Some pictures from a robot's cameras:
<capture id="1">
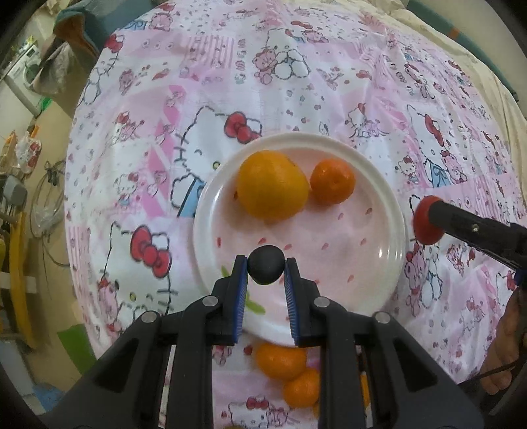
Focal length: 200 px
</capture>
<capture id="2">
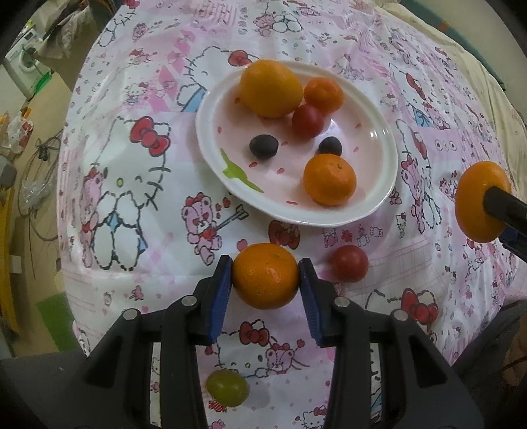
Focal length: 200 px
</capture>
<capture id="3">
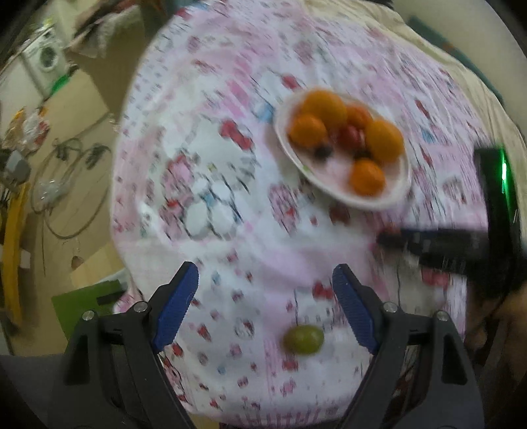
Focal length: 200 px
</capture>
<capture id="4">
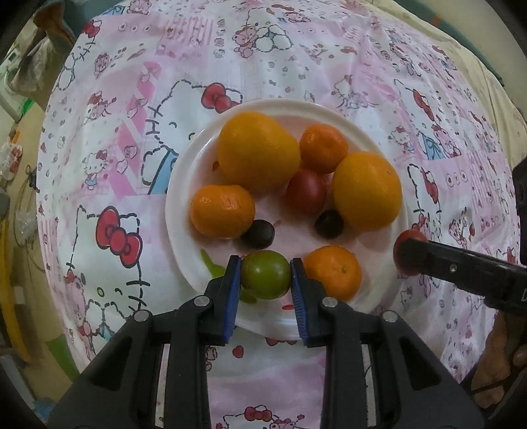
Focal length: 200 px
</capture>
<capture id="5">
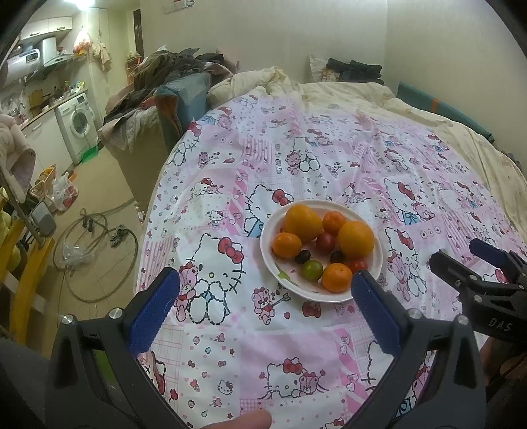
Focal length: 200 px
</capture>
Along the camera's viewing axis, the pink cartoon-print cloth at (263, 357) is 19.2 cm out.
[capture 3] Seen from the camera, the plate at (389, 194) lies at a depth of 21.2 cm.
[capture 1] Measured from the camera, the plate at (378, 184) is 18.7 cm away.
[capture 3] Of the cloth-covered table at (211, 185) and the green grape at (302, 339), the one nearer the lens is the green grape.
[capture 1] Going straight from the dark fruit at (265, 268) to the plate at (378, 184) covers 15.3 cm.
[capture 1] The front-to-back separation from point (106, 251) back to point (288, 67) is 7.5 cm.
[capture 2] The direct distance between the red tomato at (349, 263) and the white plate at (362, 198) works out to 5.8 cm.
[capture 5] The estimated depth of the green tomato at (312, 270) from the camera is 27.2 cm.
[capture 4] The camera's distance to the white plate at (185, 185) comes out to 13.9 cm.
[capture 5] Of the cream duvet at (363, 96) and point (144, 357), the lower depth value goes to point (144, 357).
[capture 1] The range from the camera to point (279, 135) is 19.2 cm.
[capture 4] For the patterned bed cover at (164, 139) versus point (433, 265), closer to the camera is point (433, 265).
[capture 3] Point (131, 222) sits 19.2 cm from the camera.
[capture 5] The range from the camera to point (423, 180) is 42.4 cm.
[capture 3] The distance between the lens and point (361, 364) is 14.0 cm.
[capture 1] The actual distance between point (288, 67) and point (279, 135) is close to 12.5 cm.
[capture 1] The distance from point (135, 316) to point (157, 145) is 16.8 cm.
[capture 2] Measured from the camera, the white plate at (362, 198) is 16.3 cm away.
